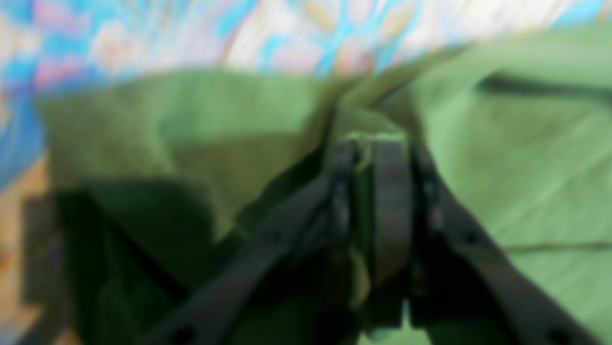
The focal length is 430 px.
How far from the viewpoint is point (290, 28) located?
150mm

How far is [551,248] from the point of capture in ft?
0.513

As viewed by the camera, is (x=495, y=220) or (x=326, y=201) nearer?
(x=326, y=201)

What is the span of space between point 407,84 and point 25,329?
141mm

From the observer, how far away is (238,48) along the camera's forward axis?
0.147m

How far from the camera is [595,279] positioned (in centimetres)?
16.0

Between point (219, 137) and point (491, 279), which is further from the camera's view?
point (219, 137)

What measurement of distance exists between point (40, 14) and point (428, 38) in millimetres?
121

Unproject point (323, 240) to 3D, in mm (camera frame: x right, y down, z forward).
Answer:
(4, 15, 95)

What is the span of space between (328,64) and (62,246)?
3.90 inches

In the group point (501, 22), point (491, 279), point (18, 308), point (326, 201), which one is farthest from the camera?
point (501, 22)

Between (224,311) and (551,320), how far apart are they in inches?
2.00

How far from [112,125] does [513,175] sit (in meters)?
0.134

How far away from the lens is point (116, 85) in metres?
0.141

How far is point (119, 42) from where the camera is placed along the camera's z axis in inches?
5.57

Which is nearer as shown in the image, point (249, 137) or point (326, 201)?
point (326, 201)

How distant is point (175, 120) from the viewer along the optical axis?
0.473 feet

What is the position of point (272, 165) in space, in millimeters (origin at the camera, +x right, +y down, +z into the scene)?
(-10, -2, 148)

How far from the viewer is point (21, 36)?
0.137m

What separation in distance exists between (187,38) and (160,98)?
20 mm

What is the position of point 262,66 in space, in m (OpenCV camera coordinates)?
(-0.013, -0.034, 0.148)

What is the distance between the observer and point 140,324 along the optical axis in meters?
0.133

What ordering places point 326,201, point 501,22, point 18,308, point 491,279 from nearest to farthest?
point 491,279 < point 326,201 < point 18,308 < point 501,22
